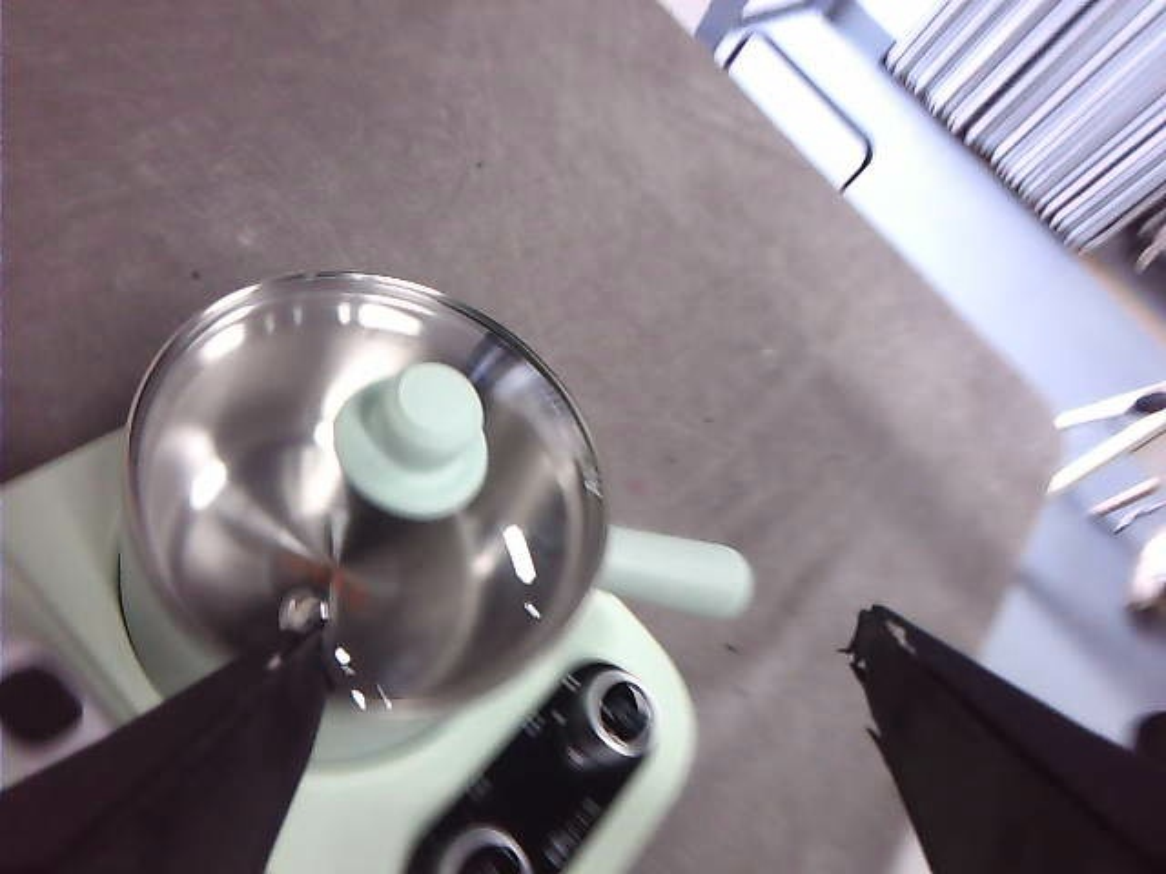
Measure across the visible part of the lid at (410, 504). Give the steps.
Real size ~ 15.4 cm
Edges: (136, 396), (591, 576)
Size in the image = sqrt((591 - 136)**2 + (576 - 396)**2) = 489 px
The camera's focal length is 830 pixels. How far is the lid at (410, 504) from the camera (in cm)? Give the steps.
Depth = focal length * real size / size in the image = 830 * 15.4 / 489 = 26.1 cm
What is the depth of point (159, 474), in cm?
24.4
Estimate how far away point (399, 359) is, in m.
0.31
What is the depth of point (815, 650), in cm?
51.4
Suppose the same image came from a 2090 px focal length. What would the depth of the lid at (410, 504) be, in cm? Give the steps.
Depth = focal length * real size / size in the image = 2090 * 15.4 / 489 = 65.8 cm
